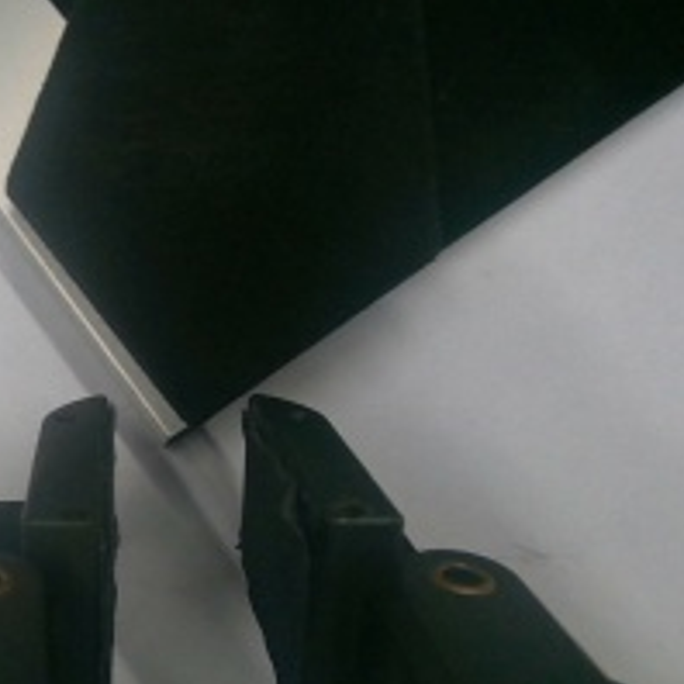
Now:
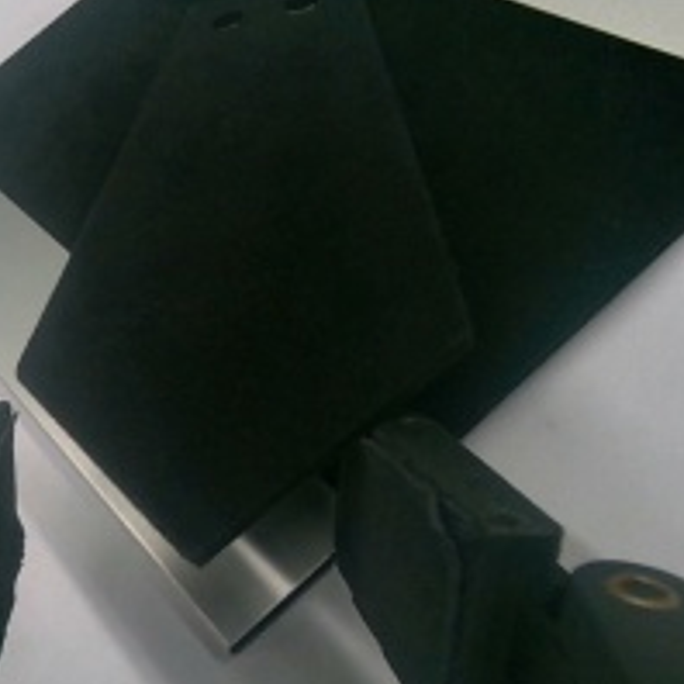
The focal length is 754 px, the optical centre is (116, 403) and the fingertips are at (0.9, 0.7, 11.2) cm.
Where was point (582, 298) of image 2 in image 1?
[542, 157]
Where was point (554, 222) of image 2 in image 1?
[535, 74]
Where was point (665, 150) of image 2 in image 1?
[643, 28]
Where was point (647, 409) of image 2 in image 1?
[570, 273]
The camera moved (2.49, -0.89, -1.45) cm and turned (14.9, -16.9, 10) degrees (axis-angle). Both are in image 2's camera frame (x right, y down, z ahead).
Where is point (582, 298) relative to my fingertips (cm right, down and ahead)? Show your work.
In image 1: (542, 157)
Lens distortion: small
Without the rotation = (542, 157) rotated by (-14.9, 16.9, -10) degrees = (811, 228)
Disparity in x = 811 - 582 = 229 px
Pixels from centre = 811 - 116 = 695 px
Depth = (focal length · move right - pixels from centre · move ahead) / disparity = (754 · 2.49 - 695 · (-1.45)) / 229 = (1877.46 - (-1007.75)) / 229 = 2885.21 / 229 = 12.6 cm
Right of the camera = (x - centre x) · depth / focal length = (582 - 116) · 12.6 / 754 = 7.8 cm
Down from the camera = (y - centre y) · depth / focal length = (298 - 403) · 12.6 / 754 = -1.8 cm
From the fingertips = (right, down, depth) - fingertips = (7.8, -1.8, 12.6) - (0.9, 0.7, 11.2) = (6.9, -2.5, 1.4) cm
Between the fingers? no
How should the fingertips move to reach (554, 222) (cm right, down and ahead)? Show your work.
In image 1: (535, 74)
Lens distortion: small
Without the rotation = (535, 74) rotated by (-14.9, 16.9, -10) degrees = (766, 148)
Disparity in x = 766 - 554 = 212 px
Pixels from centre = 766 - 116 = 650 px
Depth = (focal length · move right - pixels from centre · move ahead) / disparity = (754 · 2.49 - 650 · (-1.45)) / 212 = (1877.46 - (-942.5)) / 212 = 2819.96 / 212 = 13.3 cm
Right of the camera = (x - centre x) · depth / focal length = (554 - 116) · 13.3 / 754 = 7.7 cm
Down from the camera = (y - centre y) · depth / focal length = (222 - 403) · 13.3 / 754 = -3.2 cm
From the fingertips = (right, down, depth) - fingertips = (7.7, -3.2, 13.3) - (0.9, 0.7, 11.2) = (6.8, -3.9, 2.1) cm
Between the fingers? no
